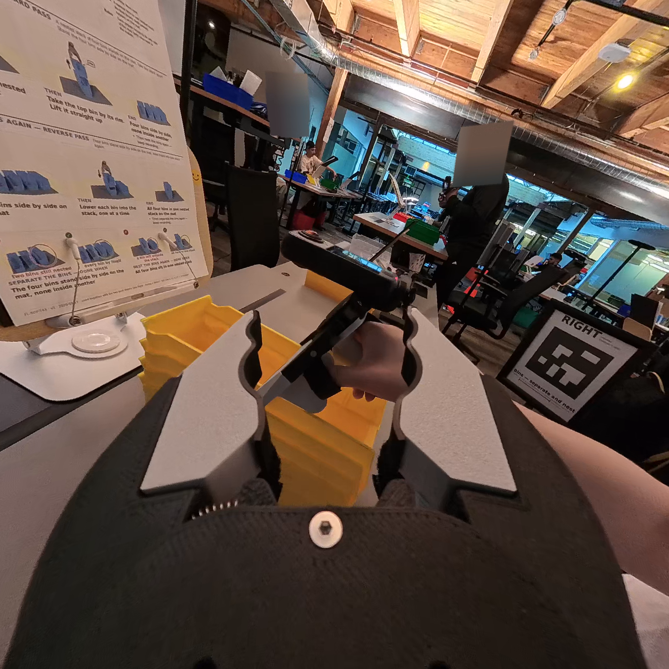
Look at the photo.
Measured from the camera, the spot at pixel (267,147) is 3.194 meters away.
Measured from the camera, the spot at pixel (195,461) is 0.065 meters away.
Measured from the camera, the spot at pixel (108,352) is 0.464 meters away.
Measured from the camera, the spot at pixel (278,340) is 0.378 meters away.
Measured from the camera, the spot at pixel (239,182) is 1.071 meters away.
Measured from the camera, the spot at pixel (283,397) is 0.274 meters away.
